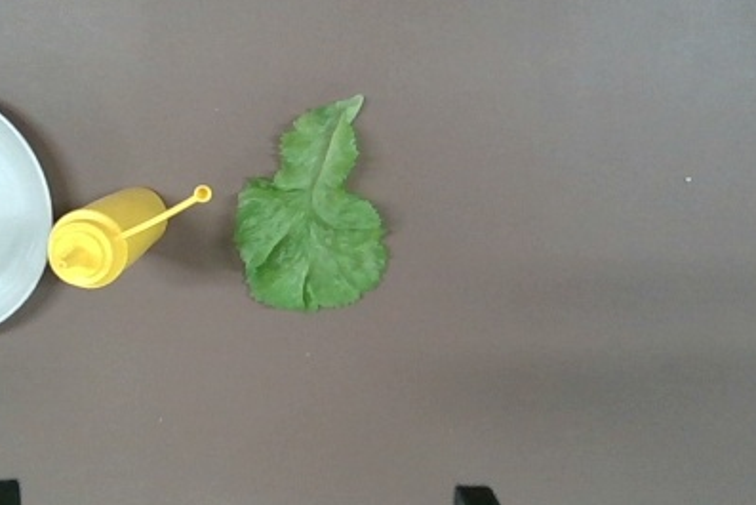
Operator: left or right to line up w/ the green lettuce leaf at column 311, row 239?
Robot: right
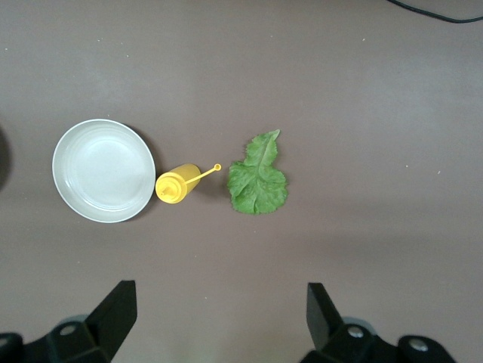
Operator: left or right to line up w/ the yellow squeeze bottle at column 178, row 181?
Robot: left
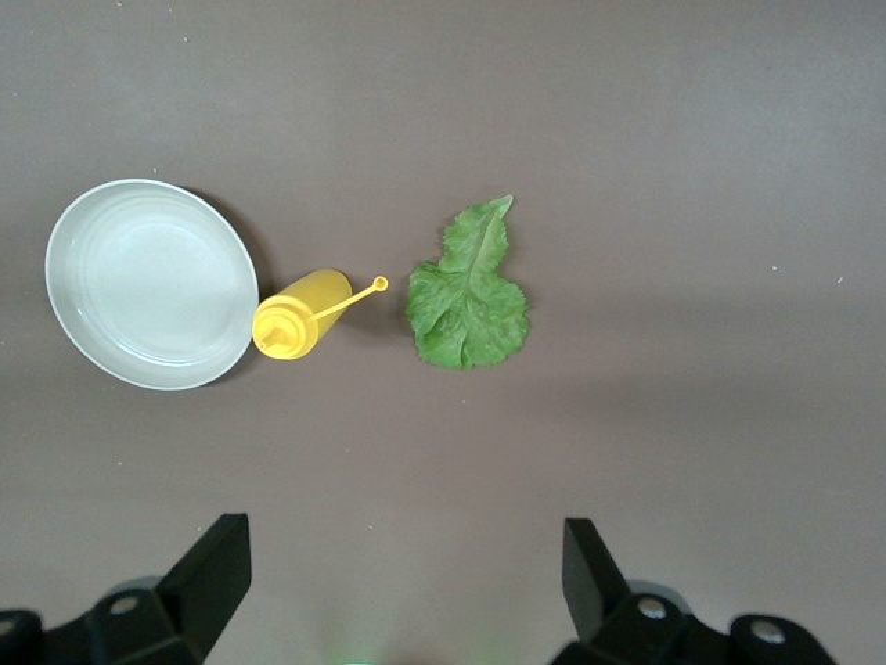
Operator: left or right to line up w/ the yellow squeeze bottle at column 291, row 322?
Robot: left
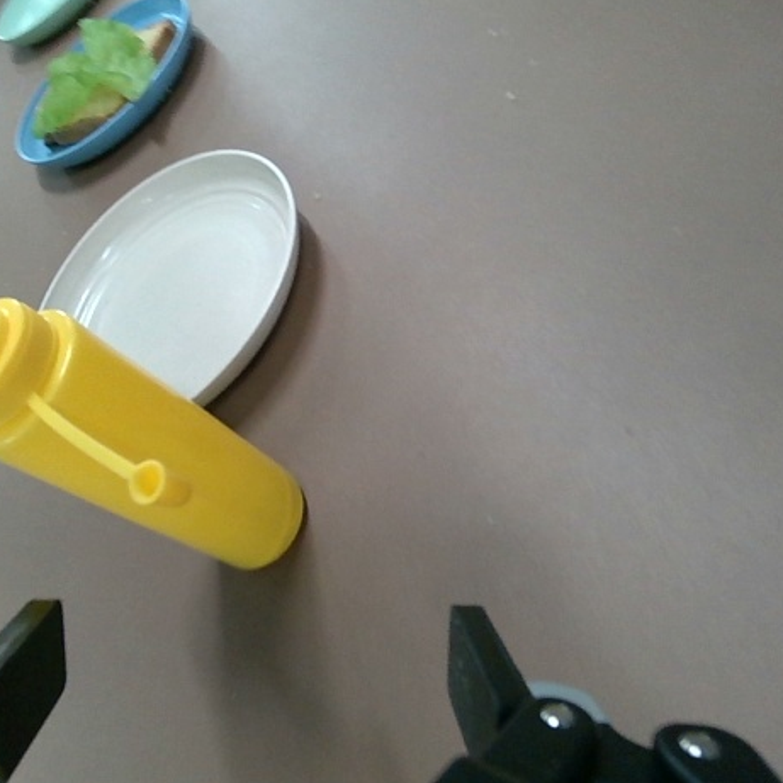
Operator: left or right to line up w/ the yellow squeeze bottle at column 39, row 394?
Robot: left
